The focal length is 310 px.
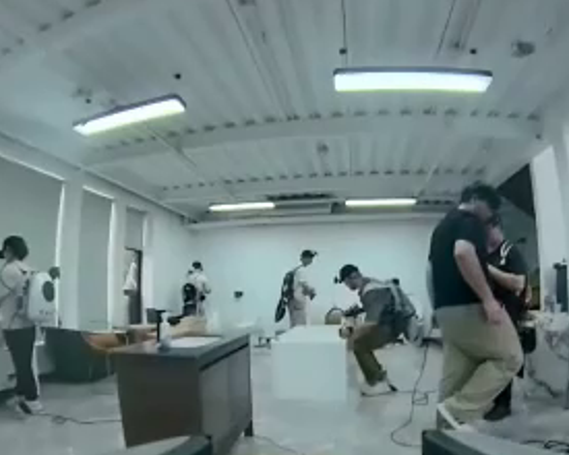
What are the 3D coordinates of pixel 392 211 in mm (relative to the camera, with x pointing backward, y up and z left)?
(-4599, 265, -1627)

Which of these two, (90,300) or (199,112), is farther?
(90,300)

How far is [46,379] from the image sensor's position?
298.5cm

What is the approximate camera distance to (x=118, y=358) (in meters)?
1.349

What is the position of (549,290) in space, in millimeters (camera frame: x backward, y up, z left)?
(-2784, -615, -3014)

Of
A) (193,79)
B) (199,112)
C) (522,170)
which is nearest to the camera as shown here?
(193,79)

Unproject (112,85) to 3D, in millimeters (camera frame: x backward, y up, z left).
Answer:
(-2664, 1328, 1564)

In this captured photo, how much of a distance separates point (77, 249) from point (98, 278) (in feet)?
2.164

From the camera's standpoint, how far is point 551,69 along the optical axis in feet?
6.659

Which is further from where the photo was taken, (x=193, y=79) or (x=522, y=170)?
(x=522, y=170)

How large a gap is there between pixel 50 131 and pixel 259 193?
291.0 cm

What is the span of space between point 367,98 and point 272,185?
2.241 metres

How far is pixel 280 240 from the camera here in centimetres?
482.9

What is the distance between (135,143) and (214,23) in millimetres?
2212

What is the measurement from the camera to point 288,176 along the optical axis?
4.844 m

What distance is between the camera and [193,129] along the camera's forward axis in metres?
3.561

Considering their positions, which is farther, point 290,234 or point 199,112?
point 290,234

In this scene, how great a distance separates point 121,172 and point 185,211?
122.5cm

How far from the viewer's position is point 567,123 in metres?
2.270

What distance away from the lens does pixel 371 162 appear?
4.296 m

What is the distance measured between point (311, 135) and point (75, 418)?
11.366ft

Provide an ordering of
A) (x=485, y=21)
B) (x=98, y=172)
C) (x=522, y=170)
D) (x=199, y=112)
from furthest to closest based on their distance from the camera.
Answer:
(x=98, y=172)
(x=522, y=170)
(x=199, y=112)
(x=485, y=21)

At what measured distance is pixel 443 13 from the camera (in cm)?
181.7
